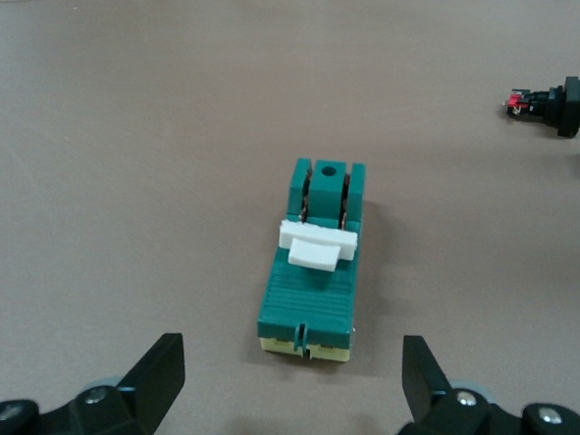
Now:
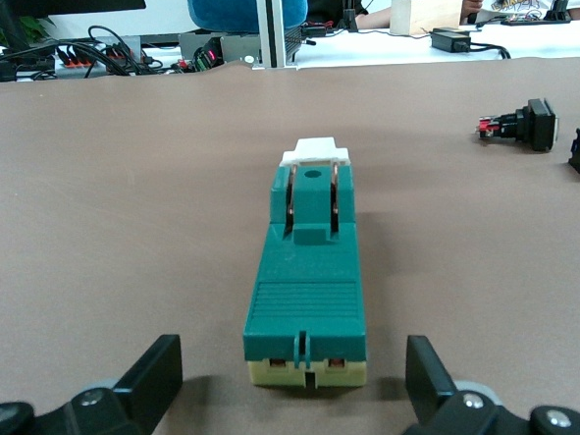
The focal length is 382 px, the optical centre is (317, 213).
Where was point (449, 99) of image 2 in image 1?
[490, 54]
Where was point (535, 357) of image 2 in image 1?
[488, 355]
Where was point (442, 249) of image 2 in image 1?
[437, 242]
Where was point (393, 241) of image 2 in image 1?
[395, 227]
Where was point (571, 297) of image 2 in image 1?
[537, 304]
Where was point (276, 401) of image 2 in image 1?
[279, 364]
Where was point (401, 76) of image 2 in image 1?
[446, 13]
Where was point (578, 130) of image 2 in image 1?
out of view
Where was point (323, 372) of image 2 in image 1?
[316, 350]
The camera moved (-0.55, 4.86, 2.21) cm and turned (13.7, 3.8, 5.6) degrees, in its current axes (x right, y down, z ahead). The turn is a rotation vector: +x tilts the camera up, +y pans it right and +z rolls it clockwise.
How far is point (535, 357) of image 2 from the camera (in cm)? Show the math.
Same point in image 1: (488, 355)
Lens distortion: small
Without the rotation = (488, 355) rotated by (-13.7, -3.8, -5.6) degrees = (496, 446)
Shift in y = 446 - 357 = 89 px
Pixels from centre = 446 - 213 = 233 px
Depth = (focal length * move down - pixels from centre * move ahead) / shift = (382 * 4.86 - 233 * 2.21) / 89 = (1856.52 - 514.93) / 89 = 1341.59 / 89 = 15.1 cm
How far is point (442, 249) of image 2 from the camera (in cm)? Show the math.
Same point in image 1: (437, 242)
Lens distortion: small
Without the rotation = (437, 242) rotated by (-13.7, -3.8, -5.6) degrees = (421, 325)
Shift in y = 325 - 249 = 76 px
Pixels from centre = 325 - 213 = 112 px
Depth = (focal length * move down - pixels from centre * move ahead) / shift = (382 * 4.86 - 112 * 2.21) / 76 = (1856.52 - 247.52) / 76 = 1609 / 76 = 21.2 cm
